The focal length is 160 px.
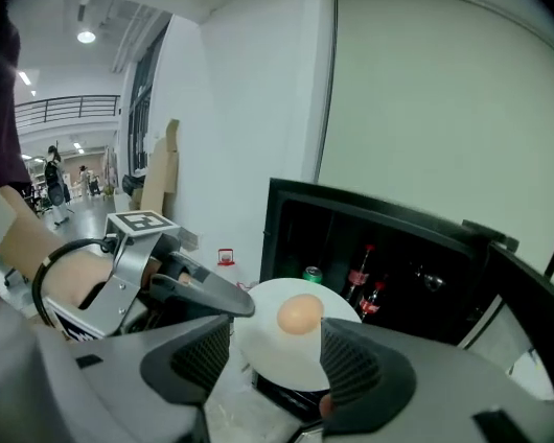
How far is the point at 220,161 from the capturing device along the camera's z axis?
104.8 cm

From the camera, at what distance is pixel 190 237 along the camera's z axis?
1.429 meters

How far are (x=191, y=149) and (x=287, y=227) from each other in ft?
4.352

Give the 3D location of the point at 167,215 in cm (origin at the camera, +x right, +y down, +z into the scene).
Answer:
(-132.3, -9.6, 170.0)

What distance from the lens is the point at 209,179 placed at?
1.141 metres

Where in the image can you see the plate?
[276,357]

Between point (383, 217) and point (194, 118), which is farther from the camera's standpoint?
point (194, 118)

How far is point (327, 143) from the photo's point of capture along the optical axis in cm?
80.7

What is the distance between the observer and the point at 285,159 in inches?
30.60

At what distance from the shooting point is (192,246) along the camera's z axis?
1.424 meters

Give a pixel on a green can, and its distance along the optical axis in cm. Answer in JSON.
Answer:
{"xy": [313, 276], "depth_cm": 44.9}

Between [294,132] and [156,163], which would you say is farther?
[156,163]

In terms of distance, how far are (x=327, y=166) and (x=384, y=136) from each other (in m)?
0.327

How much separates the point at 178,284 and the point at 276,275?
246 millimetres

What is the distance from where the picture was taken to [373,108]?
2.122 feet

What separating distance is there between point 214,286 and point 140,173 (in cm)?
289.6

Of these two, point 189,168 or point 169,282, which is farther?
point 189,168

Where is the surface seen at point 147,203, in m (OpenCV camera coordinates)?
(-1.438, -0.240, 1.483)

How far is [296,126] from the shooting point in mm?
715
